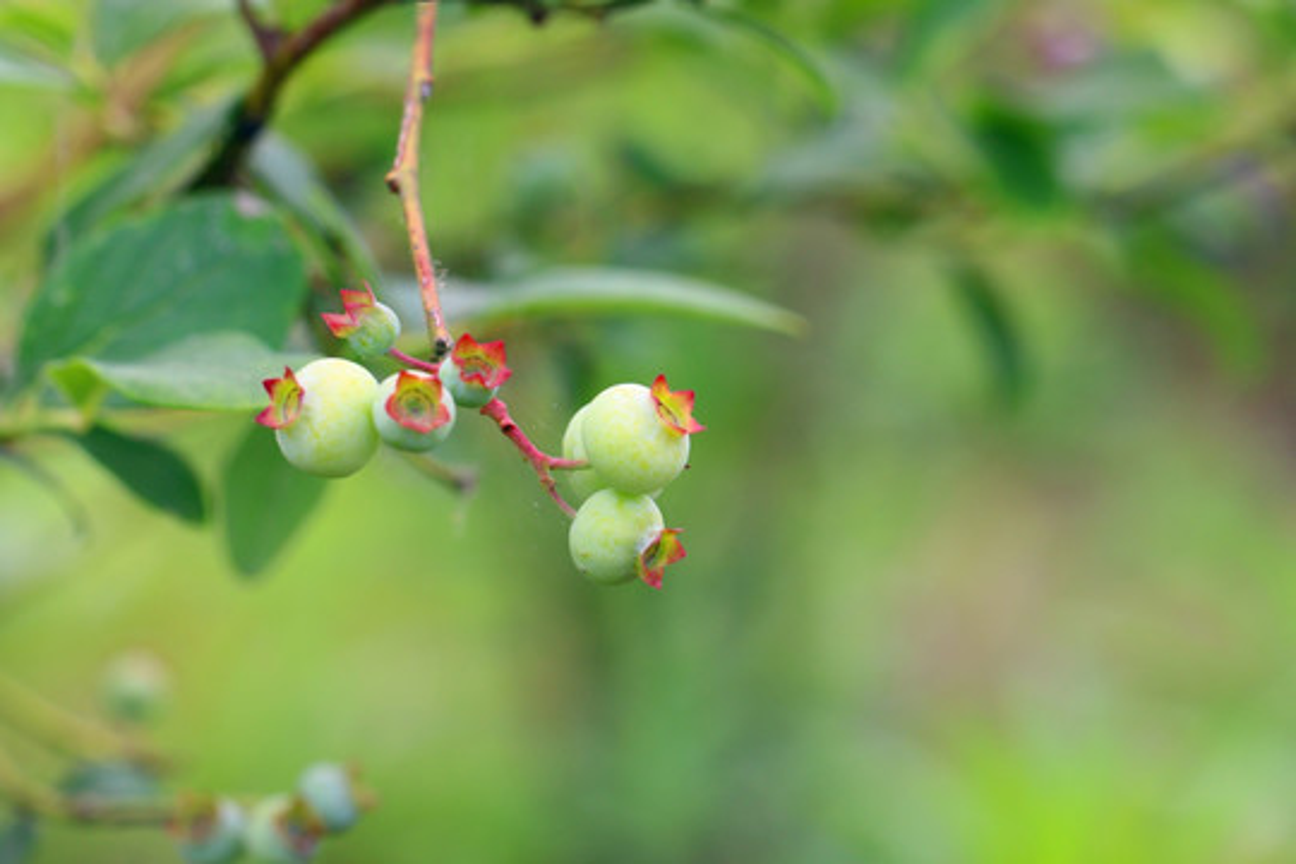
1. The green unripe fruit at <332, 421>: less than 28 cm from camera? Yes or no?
Yes
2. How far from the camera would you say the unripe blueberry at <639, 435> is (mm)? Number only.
190
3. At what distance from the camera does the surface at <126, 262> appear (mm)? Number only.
258
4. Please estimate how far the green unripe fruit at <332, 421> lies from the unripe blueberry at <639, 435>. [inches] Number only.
1.1
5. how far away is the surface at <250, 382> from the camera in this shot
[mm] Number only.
217
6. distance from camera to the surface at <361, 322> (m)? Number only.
0.194
